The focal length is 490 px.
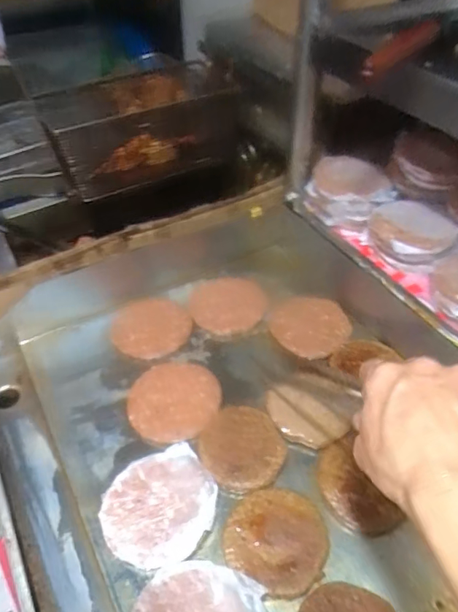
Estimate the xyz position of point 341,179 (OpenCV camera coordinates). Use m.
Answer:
(0.150, -0.168, 0.647)

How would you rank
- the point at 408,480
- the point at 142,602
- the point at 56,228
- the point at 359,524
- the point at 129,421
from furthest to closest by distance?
the point at 56,228, the point at 129,421, the point at 359,524, the point at 142,602, the point at 408,480

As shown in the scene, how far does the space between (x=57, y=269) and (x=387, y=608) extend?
502 millimetres

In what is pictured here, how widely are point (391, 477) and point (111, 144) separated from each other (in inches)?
31.71

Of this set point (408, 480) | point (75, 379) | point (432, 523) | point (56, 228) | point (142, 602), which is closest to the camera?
point (432, 523)

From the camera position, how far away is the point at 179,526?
0.449 m

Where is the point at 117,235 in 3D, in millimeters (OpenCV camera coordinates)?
(-153, -96, 666)

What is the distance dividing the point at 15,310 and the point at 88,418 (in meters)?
0.169

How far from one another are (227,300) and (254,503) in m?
0.272

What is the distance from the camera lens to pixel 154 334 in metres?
0.619

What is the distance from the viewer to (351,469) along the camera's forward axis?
482mm

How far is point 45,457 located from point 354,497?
0.320m

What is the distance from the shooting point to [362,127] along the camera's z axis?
713 millimetres

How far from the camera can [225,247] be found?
700mm

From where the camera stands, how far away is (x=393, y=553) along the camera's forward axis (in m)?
0.441

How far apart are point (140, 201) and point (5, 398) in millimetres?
471

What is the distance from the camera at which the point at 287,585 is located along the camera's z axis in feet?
1.354

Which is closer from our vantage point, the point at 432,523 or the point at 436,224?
the point at 432,523

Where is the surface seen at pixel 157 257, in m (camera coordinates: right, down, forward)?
(-0.097, -0.066, 0.658)

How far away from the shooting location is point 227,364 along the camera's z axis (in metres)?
0.602

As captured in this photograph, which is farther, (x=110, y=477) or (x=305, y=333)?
(x=305, y=333)

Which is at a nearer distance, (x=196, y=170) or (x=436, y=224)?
(x=436, y=224)

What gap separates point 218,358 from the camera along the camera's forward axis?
1.999 ft
